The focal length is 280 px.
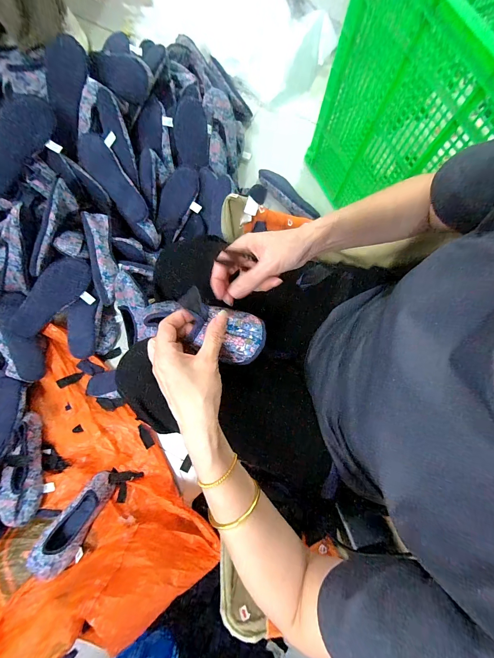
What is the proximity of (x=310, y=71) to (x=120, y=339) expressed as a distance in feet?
4.13

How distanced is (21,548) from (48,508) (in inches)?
3.91

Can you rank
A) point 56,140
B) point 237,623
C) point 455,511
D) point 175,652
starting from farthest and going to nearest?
1. point 56,140
2. point 175,652
3. point 237,623
4. point 455,511

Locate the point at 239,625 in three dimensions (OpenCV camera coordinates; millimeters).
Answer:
(-9, 359, 336)

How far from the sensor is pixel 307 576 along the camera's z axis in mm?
274

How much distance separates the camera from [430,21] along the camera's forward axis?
1.529 feet

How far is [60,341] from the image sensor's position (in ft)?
2.60

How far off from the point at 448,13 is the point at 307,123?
633 millimetres

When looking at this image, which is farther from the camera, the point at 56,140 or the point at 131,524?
the point at 56,140

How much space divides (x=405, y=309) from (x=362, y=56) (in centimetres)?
65.1

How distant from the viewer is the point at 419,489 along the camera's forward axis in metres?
0.22

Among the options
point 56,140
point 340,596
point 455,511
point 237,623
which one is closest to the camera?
point 455,511

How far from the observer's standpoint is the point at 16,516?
666 mm

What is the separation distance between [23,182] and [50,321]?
371 millimetres

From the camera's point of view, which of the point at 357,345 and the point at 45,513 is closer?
the point at 357,345

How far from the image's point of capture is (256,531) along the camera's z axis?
284 mm

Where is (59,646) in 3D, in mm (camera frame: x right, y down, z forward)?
(-361, 612, 534)

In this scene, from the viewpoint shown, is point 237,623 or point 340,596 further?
point 237,623

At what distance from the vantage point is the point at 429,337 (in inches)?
9.82

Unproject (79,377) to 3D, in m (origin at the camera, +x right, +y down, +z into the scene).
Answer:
(-0.489, 0.141, 0.811)

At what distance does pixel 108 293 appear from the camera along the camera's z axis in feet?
2.30

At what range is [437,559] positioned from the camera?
7.40 inches

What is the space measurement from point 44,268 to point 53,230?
100 mm
